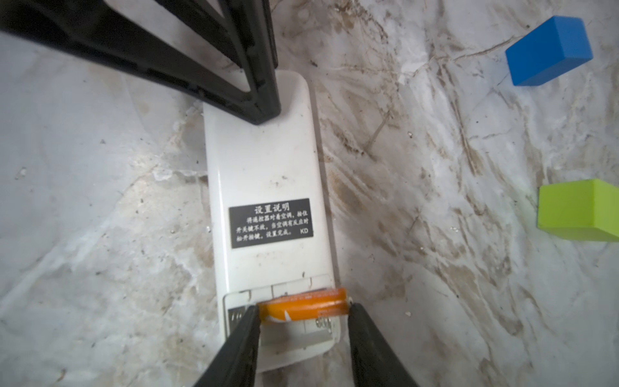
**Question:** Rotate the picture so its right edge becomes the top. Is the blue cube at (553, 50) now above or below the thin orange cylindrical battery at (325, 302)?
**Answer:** above

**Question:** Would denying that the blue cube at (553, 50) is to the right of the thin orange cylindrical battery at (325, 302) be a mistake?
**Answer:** yes

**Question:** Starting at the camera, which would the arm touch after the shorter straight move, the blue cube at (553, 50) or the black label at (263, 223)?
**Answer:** the black label

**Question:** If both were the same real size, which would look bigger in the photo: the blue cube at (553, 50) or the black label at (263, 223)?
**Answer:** the black label

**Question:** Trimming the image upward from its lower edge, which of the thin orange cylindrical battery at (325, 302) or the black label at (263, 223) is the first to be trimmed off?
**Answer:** the thin orange cylindrical battery

